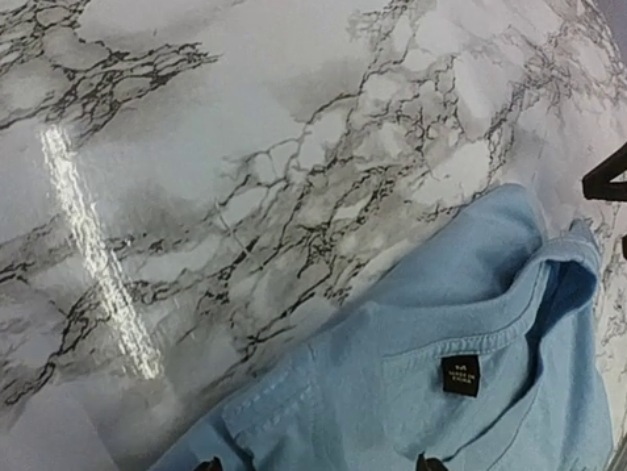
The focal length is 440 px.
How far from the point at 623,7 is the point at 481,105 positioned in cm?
44.1

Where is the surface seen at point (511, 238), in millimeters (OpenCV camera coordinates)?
(103, 1, 214)

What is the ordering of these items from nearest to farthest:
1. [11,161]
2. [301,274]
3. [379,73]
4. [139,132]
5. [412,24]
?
[11,161] < [139,132] < [301,274] < [379,73] < [412,24]

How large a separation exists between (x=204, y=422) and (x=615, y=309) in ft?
1.152

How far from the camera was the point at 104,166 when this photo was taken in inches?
5.37

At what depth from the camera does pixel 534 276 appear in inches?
7.27

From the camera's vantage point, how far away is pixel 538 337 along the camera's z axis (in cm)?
21.5

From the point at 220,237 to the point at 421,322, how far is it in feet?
0.271

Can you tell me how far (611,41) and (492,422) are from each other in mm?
512

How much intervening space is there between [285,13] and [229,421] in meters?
0.168

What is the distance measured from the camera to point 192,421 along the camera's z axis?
0.455ft

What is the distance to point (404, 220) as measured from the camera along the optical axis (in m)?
0.200

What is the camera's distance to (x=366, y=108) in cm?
19.8

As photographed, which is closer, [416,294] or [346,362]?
[346,362]

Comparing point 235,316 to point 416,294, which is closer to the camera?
point 235,316

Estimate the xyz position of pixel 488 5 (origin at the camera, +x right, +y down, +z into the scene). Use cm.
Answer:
(12.7, -16.8, 27.8)

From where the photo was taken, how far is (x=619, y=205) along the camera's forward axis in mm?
351

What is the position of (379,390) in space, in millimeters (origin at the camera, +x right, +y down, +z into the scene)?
(25, 58, 160)

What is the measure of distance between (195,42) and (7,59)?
2.85 inches

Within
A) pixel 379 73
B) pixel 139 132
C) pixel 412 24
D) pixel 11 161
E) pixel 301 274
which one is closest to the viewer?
pixel 11 161

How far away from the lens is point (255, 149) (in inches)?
6.55

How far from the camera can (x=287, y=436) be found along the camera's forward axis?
0.460 feet
